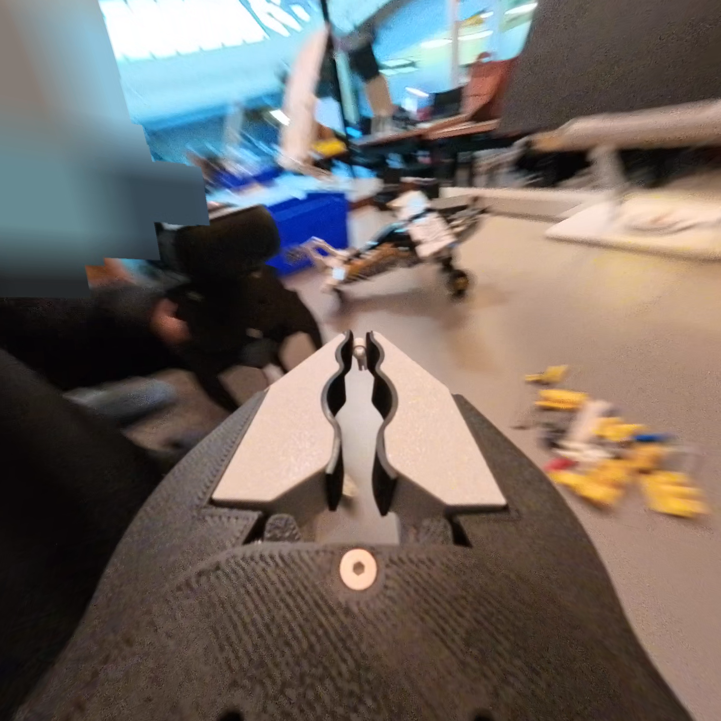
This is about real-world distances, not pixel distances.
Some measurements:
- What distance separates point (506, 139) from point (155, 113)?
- roughly 528.9 cm
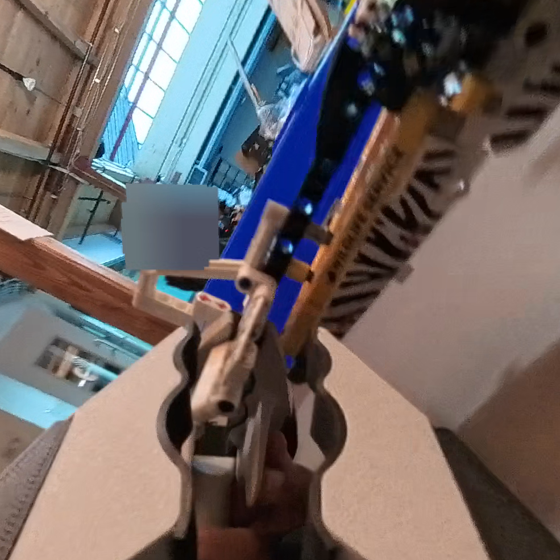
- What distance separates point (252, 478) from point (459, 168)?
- roughly 13.2 cm
